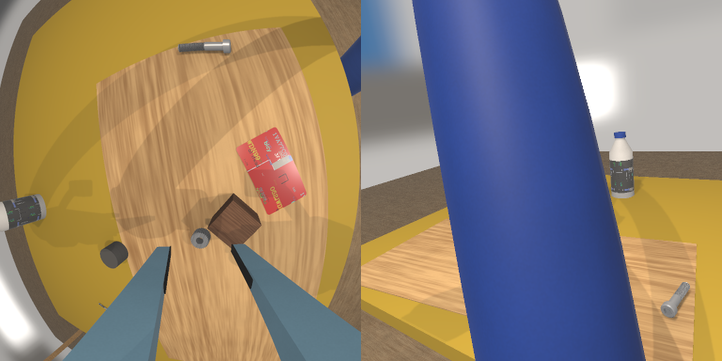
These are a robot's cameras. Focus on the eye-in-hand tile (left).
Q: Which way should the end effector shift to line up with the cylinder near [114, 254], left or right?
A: Left.
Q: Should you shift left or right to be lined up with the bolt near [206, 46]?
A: That's right.
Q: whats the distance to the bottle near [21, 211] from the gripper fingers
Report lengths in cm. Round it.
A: About 38 cm from the bottle near [21, 211].
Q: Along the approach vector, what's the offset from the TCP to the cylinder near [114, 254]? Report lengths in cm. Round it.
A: 12 cm from the fingertips.
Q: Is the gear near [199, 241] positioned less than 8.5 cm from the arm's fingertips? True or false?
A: false
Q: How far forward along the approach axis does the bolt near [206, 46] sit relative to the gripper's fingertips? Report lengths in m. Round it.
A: About 0.09 m along the axis.
